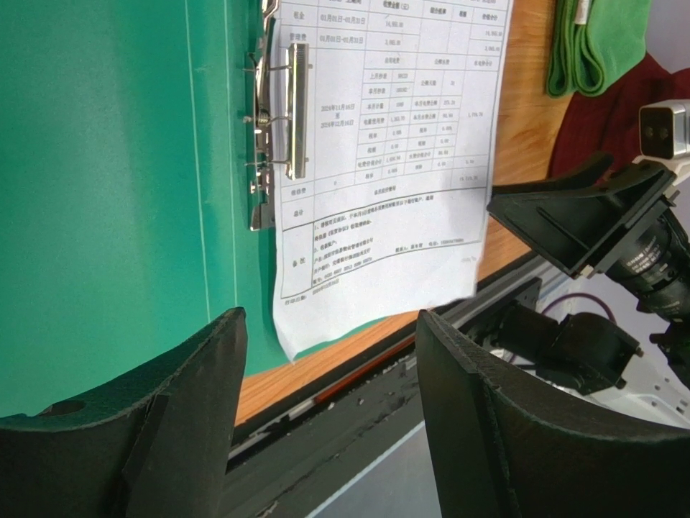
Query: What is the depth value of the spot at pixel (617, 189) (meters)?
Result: 0.339 m
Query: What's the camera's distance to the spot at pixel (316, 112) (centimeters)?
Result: 29.0 cm
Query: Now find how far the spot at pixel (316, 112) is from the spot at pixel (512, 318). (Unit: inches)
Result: 16.4 in
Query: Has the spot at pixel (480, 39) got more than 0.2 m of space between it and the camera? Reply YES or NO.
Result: YES
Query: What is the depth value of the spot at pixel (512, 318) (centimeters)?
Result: 59.6 cm
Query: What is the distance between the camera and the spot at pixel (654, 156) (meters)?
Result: 0.377 m
